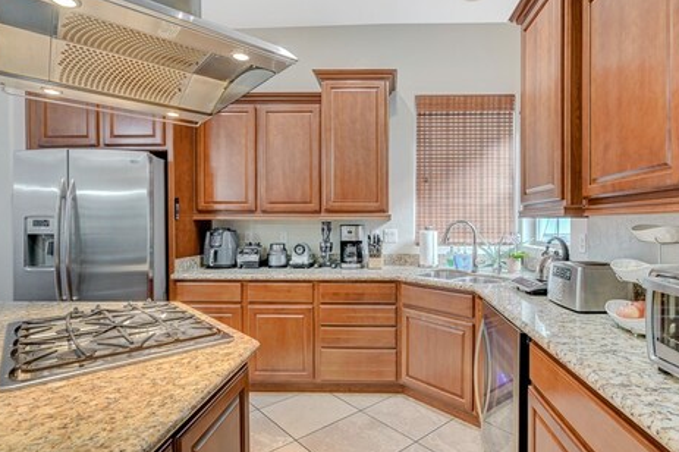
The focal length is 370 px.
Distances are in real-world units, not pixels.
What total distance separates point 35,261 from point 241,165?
150 cm

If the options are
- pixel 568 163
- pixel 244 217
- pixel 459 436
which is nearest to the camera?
pixel 568 163

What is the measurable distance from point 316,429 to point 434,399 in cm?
78

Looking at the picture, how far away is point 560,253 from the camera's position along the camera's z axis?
2.08 m

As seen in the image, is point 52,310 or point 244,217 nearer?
point 52,310

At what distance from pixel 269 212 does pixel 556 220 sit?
2.20 m

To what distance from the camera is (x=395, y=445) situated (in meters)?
2.02

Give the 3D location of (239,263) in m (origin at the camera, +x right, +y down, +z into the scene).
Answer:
(-0.78, 0.31, 3.09)

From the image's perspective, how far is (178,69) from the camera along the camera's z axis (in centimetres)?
142

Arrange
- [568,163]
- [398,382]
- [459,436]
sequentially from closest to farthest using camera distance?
[568,163] < [459,436] < [398,382]

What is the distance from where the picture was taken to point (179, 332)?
4.15 ft

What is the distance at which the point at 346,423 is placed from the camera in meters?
2.27

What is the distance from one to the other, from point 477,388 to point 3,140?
3867mm

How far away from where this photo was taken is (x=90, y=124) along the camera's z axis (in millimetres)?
2918

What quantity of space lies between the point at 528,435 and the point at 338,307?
1545 mm

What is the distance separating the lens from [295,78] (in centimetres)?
329

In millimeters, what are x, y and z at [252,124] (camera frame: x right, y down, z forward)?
(-655, -802, 2999)

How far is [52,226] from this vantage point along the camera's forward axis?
2692 millimetres

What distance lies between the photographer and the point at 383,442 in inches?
80.8

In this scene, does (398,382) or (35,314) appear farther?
(398,382)

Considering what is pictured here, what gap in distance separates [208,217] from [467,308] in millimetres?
2088

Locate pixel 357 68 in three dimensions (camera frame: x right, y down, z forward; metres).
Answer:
(0.18, -1.36, 3.17)

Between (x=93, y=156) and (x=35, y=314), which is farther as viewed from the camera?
(x=93, y=156)
